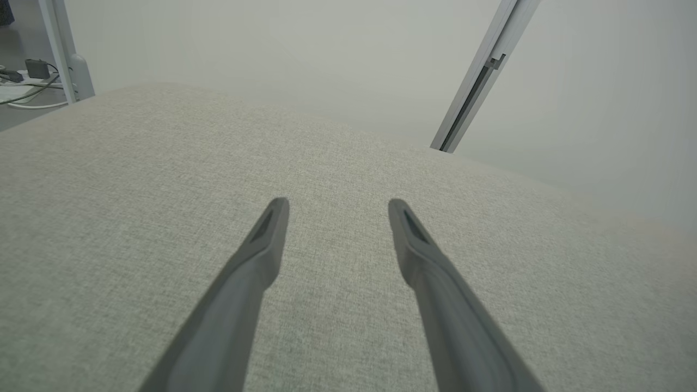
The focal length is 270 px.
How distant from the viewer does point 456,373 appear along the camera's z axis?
5.3 cm

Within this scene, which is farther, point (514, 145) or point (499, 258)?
point (514, 145)

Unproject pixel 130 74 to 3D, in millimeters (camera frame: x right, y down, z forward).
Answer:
(-578, -301, 689)

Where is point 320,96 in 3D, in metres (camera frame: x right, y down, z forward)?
(-0.070, -0.230, 0.674)

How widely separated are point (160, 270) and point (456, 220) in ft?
0.797

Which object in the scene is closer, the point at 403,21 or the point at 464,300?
the point at 464,300

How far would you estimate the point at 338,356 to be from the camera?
147 millimetres

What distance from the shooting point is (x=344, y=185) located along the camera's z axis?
0.868 ft

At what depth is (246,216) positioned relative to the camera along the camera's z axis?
20.5 cm

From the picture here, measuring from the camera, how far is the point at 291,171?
0.264 m

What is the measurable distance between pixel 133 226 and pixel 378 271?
17.3 centimetres

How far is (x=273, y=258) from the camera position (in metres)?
0.081

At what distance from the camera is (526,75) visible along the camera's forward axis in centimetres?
60.9

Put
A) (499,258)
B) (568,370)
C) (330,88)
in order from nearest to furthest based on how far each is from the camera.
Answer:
(568,370) < (499,258) < (330,88)

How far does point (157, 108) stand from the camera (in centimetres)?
31.8

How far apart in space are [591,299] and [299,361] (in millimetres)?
249

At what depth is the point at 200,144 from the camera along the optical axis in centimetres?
26.9

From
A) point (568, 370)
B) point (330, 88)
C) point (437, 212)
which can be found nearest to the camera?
point (568, 370)

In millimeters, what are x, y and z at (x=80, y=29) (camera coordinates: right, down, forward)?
(-675, -399, 630)

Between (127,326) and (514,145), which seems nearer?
(127,326)

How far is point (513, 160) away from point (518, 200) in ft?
1.561

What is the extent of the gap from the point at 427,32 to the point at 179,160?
560 mm

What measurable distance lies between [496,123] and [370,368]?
70.0cm
